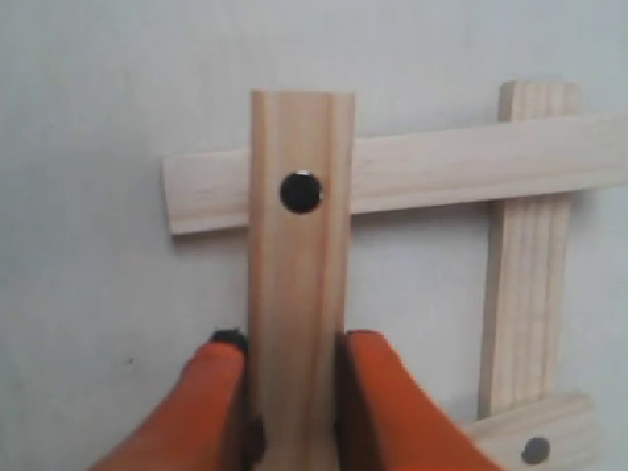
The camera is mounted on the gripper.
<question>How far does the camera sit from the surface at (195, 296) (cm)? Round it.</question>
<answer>15 cm</answer>
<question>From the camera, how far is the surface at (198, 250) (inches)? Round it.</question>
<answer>6 in</answer>
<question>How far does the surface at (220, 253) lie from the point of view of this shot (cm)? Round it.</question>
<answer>15 cm</answer>
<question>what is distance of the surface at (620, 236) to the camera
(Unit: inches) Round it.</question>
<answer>7 in</answer>
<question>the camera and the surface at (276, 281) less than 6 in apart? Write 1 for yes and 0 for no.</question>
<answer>1</answer>
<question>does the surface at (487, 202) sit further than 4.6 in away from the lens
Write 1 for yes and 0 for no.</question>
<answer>1</answer>
